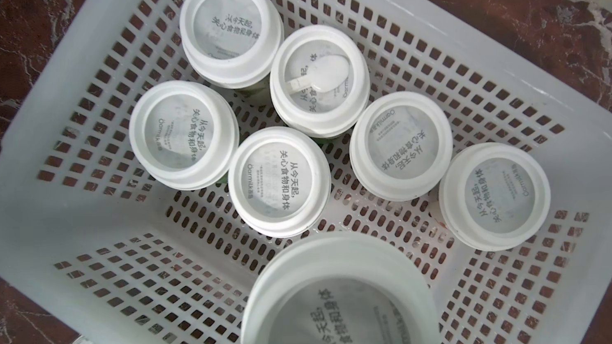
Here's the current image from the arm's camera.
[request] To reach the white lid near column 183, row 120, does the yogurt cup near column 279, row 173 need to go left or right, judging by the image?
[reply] left
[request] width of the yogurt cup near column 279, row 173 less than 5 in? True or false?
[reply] true
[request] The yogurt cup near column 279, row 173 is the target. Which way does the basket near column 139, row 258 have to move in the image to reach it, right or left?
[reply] right
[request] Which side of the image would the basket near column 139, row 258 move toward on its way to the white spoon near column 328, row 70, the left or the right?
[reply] right
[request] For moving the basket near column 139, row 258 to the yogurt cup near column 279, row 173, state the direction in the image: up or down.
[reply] up
